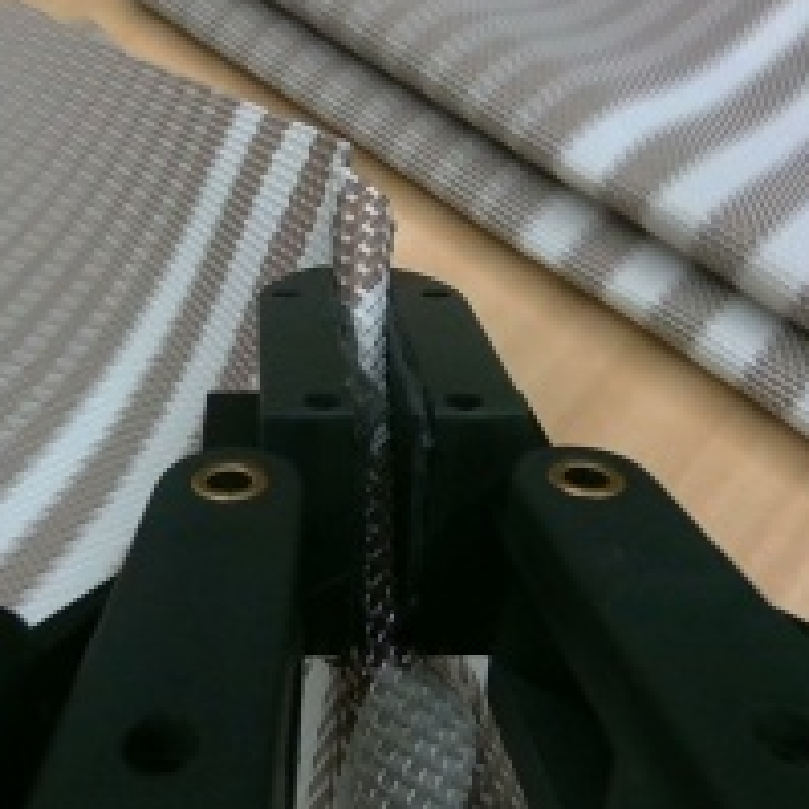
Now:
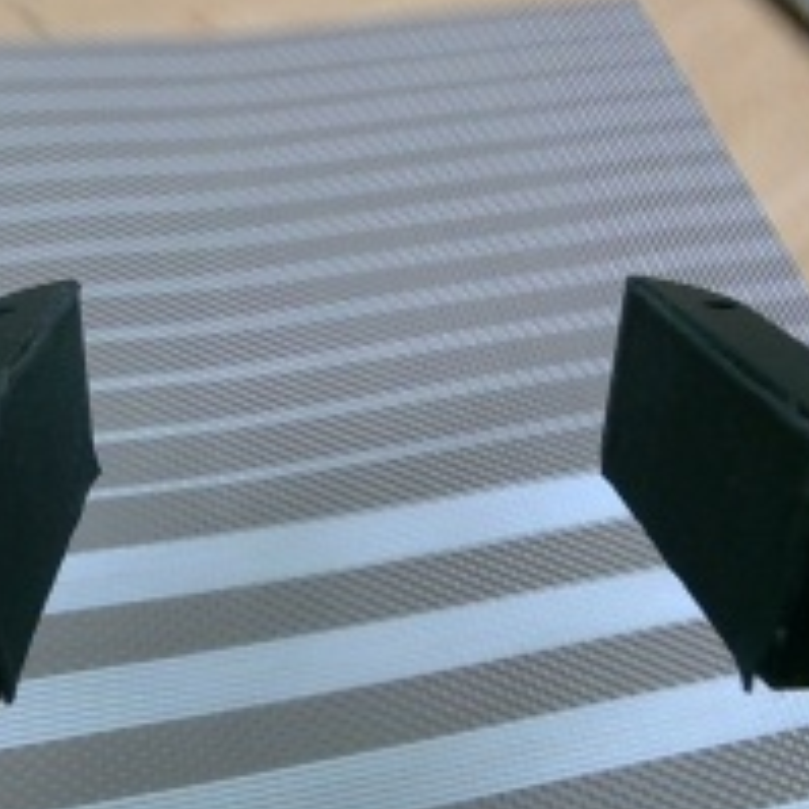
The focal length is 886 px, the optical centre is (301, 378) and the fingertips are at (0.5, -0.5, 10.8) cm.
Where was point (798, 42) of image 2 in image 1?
[213, 68]
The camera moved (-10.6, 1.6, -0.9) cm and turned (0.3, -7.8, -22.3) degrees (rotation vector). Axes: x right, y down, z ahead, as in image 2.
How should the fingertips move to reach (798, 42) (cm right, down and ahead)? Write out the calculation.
Same point in image 1: (213, 68)
Lens distortion: small
Without the rotation = (213, 68) rotated by (-0.3, 7.8, 22.3) degrees = (455, 85)
Shift in x = 455 − 798 = -343 px
Pixels from centre = 455 − 301 = 154 px
Depth = (focal length × move right − pixels from centre × move ahead) ÷ shift = (886 × (-10.6) − 154 × (-0.9)) ÷ (-343) = (-9391.6 − (-138.6)) ÷ (-343) = -9253 ÷ (-343) = 27.0 cm
Right of the camera ≈ 15.3 cm
Down from the camera ≈ -10.4 cm
From the fingertips = (right, down, depth) − fingertips = (15.3, -10.4, 27.0) − (0.5, -0.5, 10.8) = (14.8, -9.9, 16.2) cm
Would closing now pinch that exact spot? no
